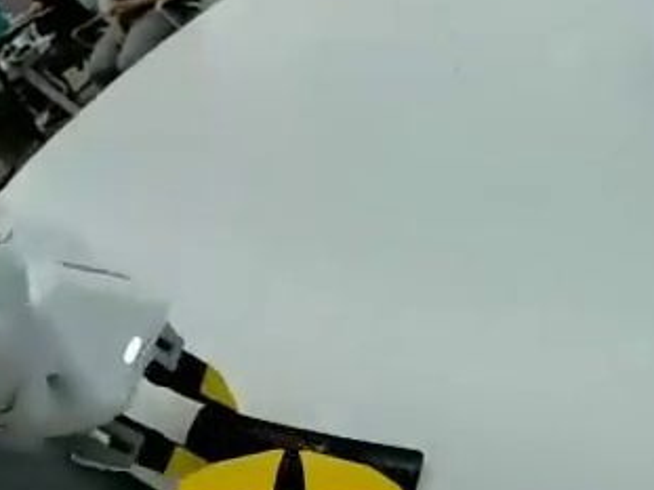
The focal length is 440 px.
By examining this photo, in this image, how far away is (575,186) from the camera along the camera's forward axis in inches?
13.81

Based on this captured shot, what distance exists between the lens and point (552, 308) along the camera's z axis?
0.930 ft

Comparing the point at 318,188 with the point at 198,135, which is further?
the point at 198,135

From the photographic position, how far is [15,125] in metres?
1.704

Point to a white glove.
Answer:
(41, 339)

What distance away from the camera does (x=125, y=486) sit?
0.252m

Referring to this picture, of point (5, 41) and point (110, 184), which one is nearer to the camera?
point (110, 184)

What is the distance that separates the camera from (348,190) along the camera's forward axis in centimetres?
41.2

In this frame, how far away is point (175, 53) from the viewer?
814 millimetres

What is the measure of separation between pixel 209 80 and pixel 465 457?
0.643 m

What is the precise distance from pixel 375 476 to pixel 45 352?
0.334 ft

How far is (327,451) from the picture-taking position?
0.242 meters

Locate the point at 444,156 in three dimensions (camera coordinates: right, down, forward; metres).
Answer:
(0.114, -0.084, 0.413)

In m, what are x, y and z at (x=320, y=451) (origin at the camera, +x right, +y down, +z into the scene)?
(-0.002, 0.122, 0.244)

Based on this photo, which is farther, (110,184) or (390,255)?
(110,184)

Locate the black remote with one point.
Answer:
(303, 446)

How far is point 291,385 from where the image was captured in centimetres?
29.2

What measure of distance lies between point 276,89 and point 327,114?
120 millimetres

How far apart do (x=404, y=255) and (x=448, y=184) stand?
0.089m
